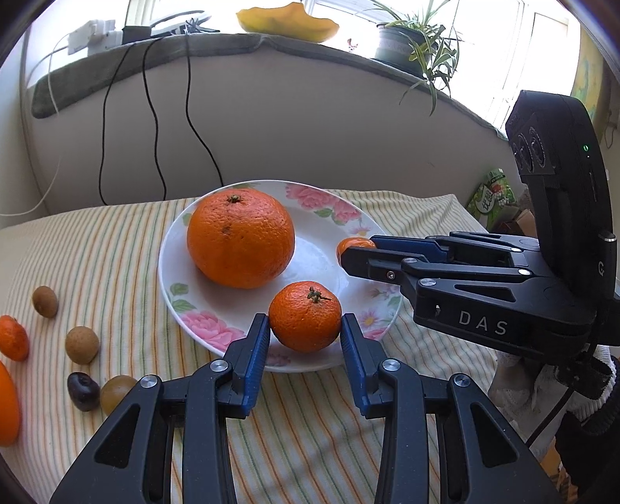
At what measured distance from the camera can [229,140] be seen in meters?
0.35

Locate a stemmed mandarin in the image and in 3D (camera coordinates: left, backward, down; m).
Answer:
(305, 316), at (0.002, -0.103, 0.028)

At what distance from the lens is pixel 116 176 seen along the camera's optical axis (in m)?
0.29

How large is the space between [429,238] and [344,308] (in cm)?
7.7

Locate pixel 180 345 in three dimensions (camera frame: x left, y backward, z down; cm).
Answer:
(8.4, -13.2, 6.1)

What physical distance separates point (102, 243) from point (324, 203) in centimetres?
22.2

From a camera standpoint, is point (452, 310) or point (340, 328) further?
point (340, 328)

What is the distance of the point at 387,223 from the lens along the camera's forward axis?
0.905ft

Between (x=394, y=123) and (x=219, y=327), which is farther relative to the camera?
(x=394, y=123)

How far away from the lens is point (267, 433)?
0.350 feet

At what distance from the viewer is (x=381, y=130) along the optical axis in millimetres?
423

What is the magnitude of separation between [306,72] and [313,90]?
3.4 cm

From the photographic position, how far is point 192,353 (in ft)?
0.43

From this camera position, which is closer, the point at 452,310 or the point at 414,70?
the point at 452,310

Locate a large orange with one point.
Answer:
(240, 239)

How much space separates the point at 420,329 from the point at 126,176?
0.46 meters

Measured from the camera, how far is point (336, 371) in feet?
0.47

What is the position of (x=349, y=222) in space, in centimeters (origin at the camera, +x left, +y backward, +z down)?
(-3.7, -21.7, -2.7)

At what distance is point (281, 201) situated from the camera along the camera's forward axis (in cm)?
22.4

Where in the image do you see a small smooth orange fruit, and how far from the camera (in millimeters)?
[350, 243], 152 millimeters

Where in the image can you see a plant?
[419, 49]
